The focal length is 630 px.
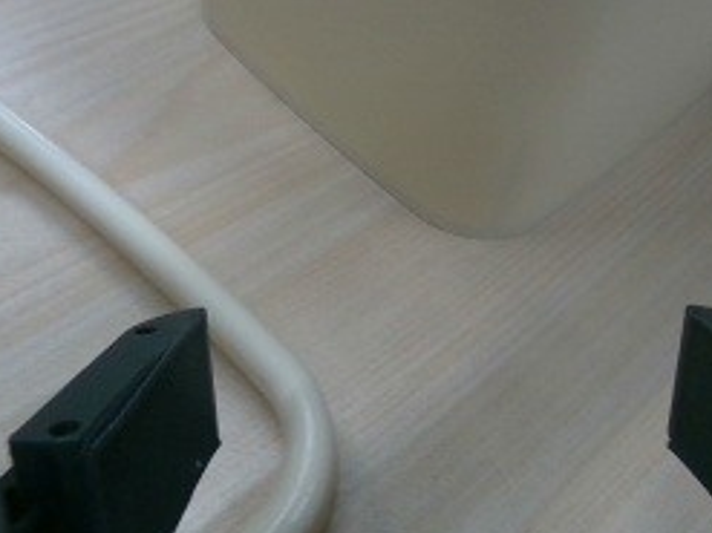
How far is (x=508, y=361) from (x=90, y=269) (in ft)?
0.343

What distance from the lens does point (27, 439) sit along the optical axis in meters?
0.064

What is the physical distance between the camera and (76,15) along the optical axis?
21.1 cm

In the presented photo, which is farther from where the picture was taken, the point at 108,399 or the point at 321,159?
the point at 321,159

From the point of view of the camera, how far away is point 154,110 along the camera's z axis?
0.189 metres

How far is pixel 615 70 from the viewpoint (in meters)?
0.140

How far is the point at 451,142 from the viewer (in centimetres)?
14.7

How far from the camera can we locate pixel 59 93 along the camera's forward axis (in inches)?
7.51

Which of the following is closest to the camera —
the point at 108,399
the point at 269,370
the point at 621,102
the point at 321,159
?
the point at 108,399

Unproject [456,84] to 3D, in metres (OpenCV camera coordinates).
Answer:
(0.022, -0.039, 0.134)

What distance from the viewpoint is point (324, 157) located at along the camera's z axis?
0.183m

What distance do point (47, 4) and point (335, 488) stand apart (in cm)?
18.3

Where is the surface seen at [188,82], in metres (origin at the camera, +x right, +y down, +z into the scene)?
(-0.051, -0.056, 0.197)

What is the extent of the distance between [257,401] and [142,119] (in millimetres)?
95

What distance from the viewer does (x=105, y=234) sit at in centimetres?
15.8

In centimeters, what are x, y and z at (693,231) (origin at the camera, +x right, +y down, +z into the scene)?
(9.8, -1.0, 17.6)

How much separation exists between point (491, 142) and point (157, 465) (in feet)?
0.328

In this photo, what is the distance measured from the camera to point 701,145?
0.196 metres

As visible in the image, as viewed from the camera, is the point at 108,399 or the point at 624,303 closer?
the point at 108,399

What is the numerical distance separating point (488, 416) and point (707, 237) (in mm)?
90

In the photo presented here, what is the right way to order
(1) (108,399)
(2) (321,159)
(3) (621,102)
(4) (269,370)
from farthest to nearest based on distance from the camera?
(2) (321,159)
(3) (621,102)
(4) (269,370)
(1) (108,399)

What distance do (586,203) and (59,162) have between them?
0.469ft

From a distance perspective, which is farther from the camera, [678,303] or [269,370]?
[678,303]
